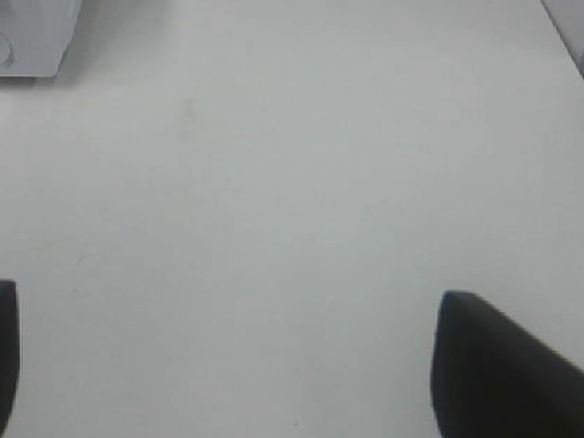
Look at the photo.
<question>nearer the camera? the surface at x=580, y=149 or the surface at x=454, y=331</question>
<answer>surface at x=454, y=331</answer>
<question>Which object has the greater depth, the surface at x=371, y=413 or the surface at x=149, y=123?</question>
<answer>surface at x=149, y=123</answer>
<question>Is the surface at x=324, y=336 nearer to the camera than the surface at x=345, y=96, or the other way round?</question>
<answer>surface at x=324, y=336</answer>
<question>Calculate the distance from the surface at x=132, y=352 to the surface at x=454, y=331. (Unit: meters) Digits only.</question>
<answer>0.299</answer>
<question>Estimate how far from the lens the surface at x=132, y=352 is. (Unit: meters) Digits only.</question>
<answer>0.390</answer>
